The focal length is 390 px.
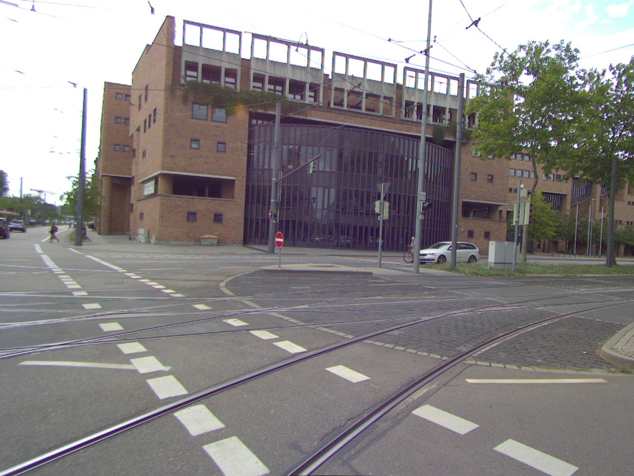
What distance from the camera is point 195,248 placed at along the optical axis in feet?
102

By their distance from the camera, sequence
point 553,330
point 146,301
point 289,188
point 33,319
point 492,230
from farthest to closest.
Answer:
1. point 492,230
2. point 289,188
3. point 146,301
4. point 553,330
5. point 33,319

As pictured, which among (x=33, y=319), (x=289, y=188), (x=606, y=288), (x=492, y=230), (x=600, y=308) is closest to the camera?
(x=33, y=319)

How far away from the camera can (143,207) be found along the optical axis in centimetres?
4212

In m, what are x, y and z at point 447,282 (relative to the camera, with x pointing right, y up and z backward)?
(4.68, -1.53, -13.85)

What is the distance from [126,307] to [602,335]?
8174 millimetres

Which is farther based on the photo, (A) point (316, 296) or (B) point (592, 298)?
(B) point (592, 298)

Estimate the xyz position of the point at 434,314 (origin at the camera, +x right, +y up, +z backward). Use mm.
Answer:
(2399, -1496, -7832)

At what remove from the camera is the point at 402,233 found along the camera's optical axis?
4074 centimetres

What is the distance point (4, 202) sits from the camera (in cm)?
6707

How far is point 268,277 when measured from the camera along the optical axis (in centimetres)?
1295

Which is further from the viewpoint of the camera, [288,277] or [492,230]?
[492,230]

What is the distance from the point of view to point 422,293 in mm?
10707

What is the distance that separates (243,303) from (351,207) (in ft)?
101

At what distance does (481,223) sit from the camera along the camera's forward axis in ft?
153

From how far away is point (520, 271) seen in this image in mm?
18672

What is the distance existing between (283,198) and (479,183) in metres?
24.4

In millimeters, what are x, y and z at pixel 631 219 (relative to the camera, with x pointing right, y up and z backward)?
(60513, 3408, -72935)

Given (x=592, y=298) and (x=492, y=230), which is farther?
(x=492, y=230)

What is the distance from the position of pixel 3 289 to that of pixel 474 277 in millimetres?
15270

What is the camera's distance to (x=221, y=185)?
4036cm

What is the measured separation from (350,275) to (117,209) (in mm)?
58527

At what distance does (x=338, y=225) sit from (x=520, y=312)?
3019 cm
